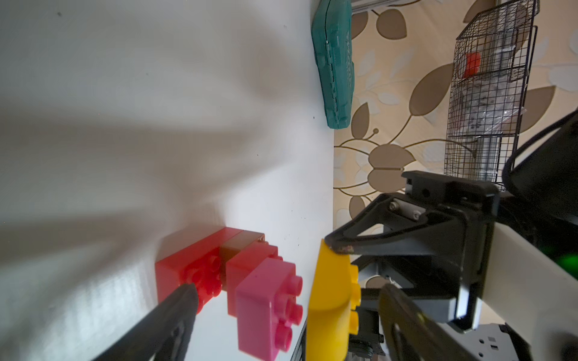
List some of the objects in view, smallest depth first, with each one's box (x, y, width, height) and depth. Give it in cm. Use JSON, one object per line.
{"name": "red toy block", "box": [236, 258, 67, 103], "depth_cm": 9.1}
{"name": "red toy block", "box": [225, 242, 57, 74], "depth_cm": 11.6}
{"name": "red toy block", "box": [155, 227, 87, 86], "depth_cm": 12.1}
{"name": "red toy block", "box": [219, 230, 49, 61], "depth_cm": 14.9}
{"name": "teal plastic case", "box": [312, 0, 42, 129], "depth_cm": 36.0}
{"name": "black wire basket", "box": [444, 0, 95, 190], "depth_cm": 46.7}

